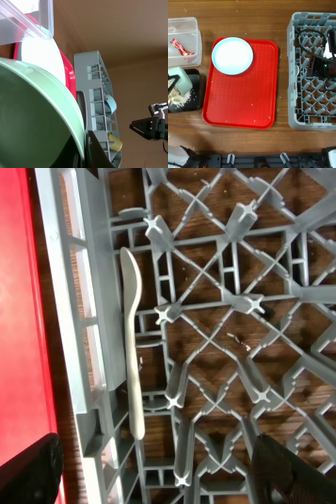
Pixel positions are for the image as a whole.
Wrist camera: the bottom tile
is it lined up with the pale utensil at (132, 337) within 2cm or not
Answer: no
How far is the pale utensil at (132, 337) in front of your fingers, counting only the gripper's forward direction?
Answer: 16.0cm
